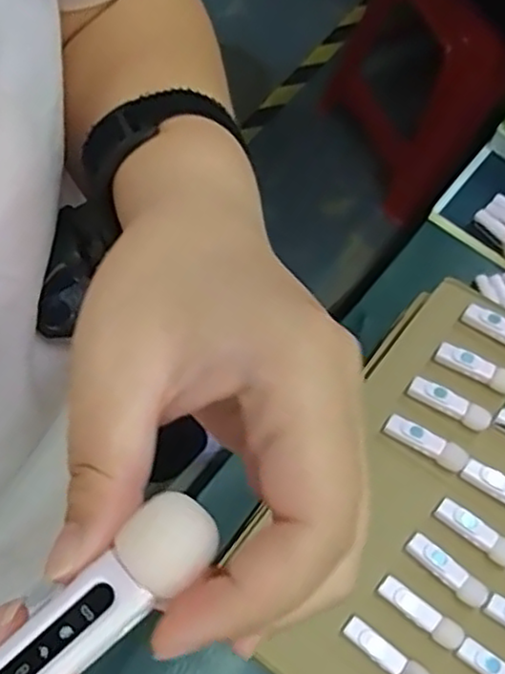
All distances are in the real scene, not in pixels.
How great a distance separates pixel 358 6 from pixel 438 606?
1.58 meters

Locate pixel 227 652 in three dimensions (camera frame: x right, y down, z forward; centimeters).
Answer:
(-2.2, 26.3, 54.5)

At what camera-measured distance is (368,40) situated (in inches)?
66.79

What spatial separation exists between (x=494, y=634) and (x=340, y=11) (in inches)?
64.12

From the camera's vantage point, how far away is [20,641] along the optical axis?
0.463 ft

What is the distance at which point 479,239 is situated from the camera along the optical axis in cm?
71.8

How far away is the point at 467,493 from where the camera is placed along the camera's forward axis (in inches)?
20.63

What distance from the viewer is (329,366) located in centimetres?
15.2

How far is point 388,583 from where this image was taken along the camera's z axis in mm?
488

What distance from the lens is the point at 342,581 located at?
15.3 centimetres

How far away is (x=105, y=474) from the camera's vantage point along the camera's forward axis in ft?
0.50

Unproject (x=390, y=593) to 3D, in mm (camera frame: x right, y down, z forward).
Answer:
(97, 186, 485)

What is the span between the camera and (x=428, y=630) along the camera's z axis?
47.4 cm

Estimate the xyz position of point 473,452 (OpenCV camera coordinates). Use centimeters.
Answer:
(16.7, 9.2, 53.9)
